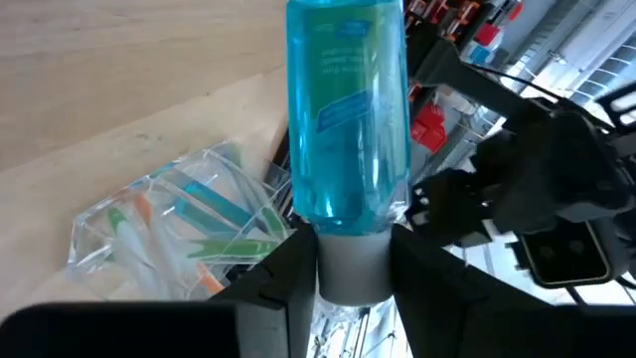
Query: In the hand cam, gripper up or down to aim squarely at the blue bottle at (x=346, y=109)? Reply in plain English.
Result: Go up to aim at the blue bottle at (x=346, y=109).
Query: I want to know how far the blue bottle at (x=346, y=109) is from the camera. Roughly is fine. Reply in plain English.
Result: It's roughly 8 cm from the lens.
